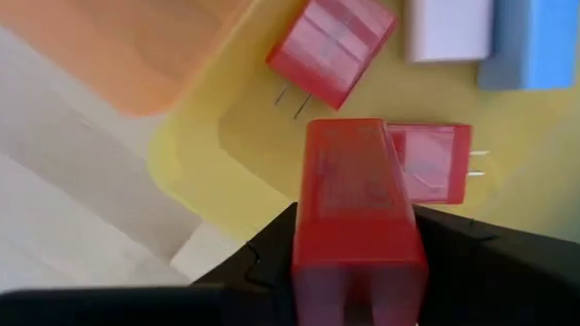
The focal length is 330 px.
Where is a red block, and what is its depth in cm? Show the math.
Pixel: (358, 263)
Edges: (296, 232), (417, 232)
Span in pixels = 417 - 296 = 121 px
True span ≈ 2.6 cm
Distance from the camera = focal length × true span / span in pixels = 330 × 2.6 / 121 = 7.1 cm
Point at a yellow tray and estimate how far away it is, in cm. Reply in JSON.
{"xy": [564, 137], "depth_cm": 21.6}
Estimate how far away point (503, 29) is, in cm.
16.9
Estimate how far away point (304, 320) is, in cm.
7.5
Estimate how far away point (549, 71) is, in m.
0.158
